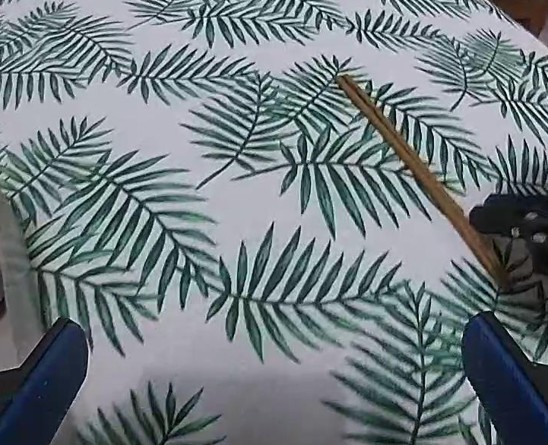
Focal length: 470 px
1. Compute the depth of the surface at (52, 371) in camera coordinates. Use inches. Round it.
4
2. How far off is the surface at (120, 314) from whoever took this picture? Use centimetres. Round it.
23
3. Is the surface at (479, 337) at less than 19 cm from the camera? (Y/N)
Y
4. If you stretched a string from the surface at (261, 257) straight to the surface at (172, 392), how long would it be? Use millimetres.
90
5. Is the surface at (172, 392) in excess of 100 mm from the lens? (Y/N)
Y
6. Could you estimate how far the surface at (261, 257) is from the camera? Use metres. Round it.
0.26
